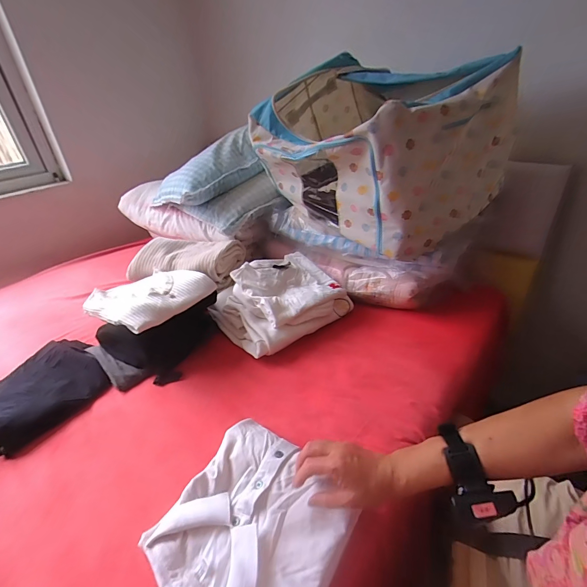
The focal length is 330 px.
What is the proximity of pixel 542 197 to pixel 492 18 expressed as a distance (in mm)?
478

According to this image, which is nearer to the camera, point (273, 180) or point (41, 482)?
point (41, 482)

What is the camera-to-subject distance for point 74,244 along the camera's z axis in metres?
1.461

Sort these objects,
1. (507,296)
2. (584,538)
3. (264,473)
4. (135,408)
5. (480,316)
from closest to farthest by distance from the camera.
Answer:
(584,538)
(264,473)
(135,408)
(480,316)
(507,296)

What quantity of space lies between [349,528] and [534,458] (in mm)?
249

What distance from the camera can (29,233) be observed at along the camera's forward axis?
132.4 cm

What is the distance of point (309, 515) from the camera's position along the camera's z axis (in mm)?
466

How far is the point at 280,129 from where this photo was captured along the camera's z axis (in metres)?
0.877

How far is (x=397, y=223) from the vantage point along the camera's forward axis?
2.449ft

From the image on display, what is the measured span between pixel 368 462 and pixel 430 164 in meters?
0.607

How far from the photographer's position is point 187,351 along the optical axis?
2.586ft

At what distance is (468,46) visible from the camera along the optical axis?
0.954 m

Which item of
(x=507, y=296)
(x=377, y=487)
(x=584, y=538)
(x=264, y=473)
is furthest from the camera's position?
(x=507, y=296)

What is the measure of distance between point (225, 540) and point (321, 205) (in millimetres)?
753

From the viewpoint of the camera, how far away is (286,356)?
0.775 m

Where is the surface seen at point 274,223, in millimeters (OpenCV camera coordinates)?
(-60, -220, 1049)

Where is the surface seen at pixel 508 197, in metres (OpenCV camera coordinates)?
(0.560, -0.249, 0.862)

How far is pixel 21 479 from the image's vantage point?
564 millimetres

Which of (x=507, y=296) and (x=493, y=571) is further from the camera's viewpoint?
(x=507, y=296)

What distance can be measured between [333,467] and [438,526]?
0.530 meters

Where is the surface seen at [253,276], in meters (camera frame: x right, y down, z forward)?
(-0.103, -0.044, 0.846)

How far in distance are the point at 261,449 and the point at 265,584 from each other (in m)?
0.163

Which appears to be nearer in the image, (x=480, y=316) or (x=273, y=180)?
(x=480, y=316)
